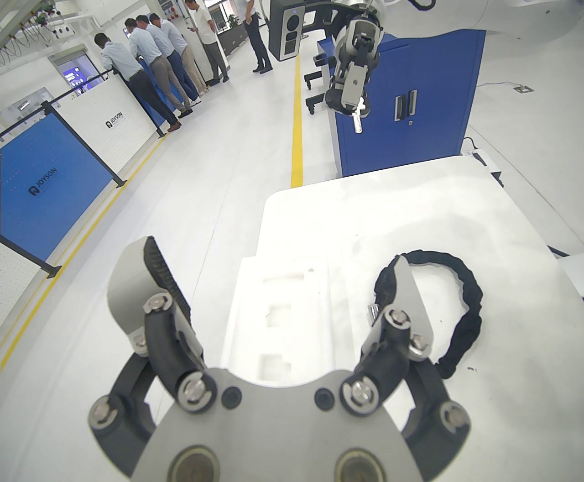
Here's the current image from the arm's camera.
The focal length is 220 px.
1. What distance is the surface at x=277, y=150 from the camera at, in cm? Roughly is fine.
219
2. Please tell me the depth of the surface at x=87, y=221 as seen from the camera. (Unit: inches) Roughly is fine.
103
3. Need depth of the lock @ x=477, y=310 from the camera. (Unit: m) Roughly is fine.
0.33
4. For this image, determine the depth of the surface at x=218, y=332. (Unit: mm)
1161
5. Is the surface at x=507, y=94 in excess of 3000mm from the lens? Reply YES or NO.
NO.
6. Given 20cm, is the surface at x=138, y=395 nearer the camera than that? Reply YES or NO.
YES.
